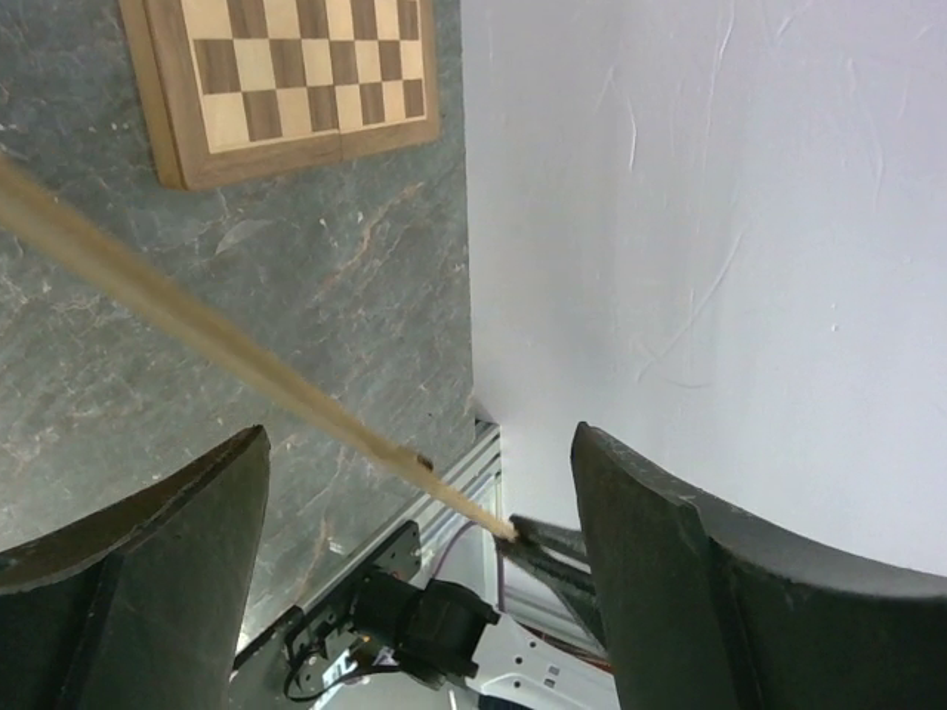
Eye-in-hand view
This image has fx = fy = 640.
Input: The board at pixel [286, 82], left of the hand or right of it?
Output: left
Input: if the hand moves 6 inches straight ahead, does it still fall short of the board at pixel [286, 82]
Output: yes
